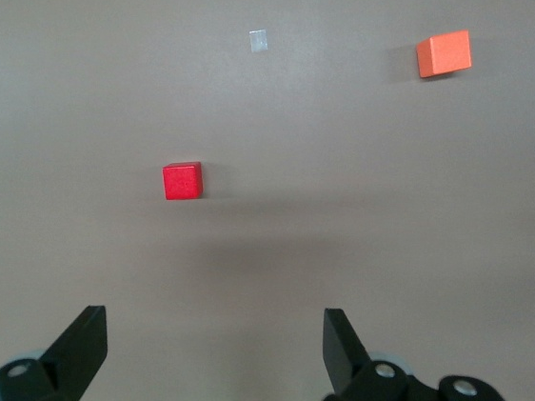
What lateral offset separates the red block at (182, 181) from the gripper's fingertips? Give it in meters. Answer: left: 0.075
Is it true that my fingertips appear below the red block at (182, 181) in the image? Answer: yes
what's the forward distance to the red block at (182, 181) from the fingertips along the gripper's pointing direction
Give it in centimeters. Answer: 37.9
